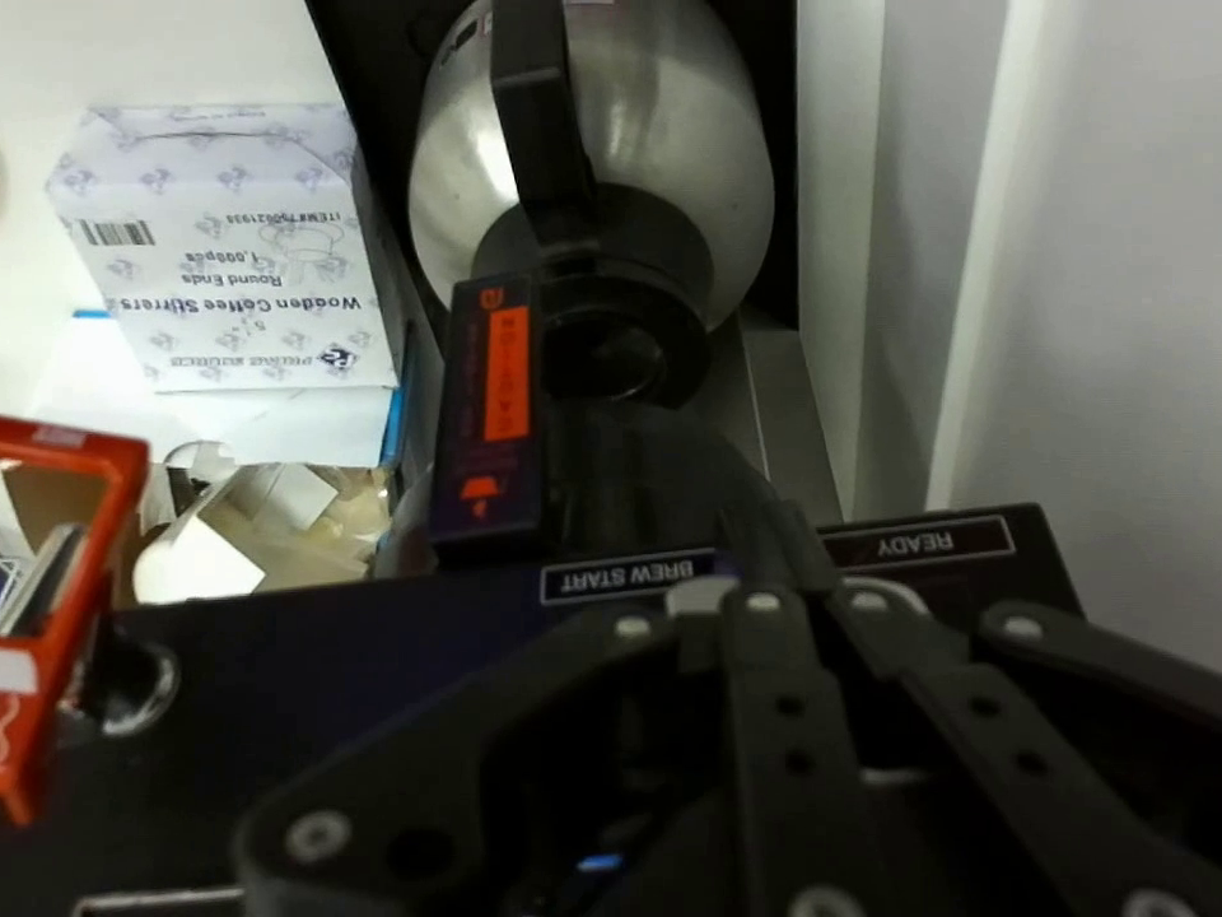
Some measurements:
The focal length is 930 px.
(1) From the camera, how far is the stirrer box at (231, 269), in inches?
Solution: I'd estimate 19 in.
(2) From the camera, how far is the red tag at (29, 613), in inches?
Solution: I'd estimate 6 in.
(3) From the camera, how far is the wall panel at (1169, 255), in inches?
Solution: I'd estimate 10 in.
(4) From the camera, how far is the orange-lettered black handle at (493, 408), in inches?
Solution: I'd estimate 8 in.
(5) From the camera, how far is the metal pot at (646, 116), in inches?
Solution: I'd estimate 15 in.
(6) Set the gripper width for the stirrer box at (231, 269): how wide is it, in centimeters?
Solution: Around 15 cm across.
